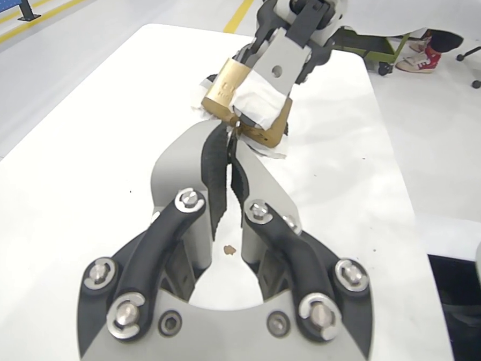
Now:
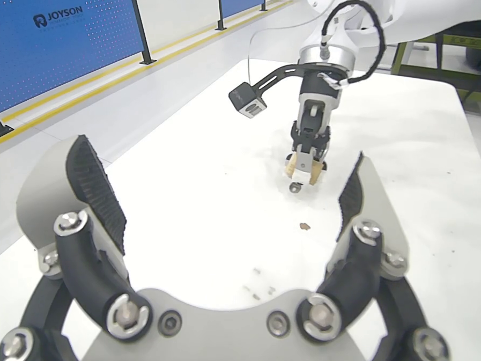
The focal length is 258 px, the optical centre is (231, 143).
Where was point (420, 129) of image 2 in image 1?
[336, 110]
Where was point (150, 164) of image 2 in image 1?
[24, 190]
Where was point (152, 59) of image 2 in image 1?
[35, 14]
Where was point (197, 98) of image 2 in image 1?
[87, 82]
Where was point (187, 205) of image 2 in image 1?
[82, 247]
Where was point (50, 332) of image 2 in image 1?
on the gripper
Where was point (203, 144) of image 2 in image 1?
[98, 151]
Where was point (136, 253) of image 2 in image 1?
[18, 334]
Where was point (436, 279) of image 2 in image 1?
hidden
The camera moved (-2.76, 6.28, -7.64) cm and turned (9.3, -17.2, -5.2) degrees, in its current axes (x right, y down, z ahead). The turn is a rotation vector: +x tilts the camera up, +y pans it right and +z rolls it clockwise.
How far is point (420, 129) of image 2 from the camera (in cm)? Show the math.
Match in image 1: (336, 110)
Lens distortion: too large to triangulate
Depth ~ 49.2 cm
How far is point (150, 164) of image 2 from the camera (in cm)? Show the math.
Match in image 1: (24, 190)
Lens distortion: too large to triangulate
Depth ~ 45.8 cm
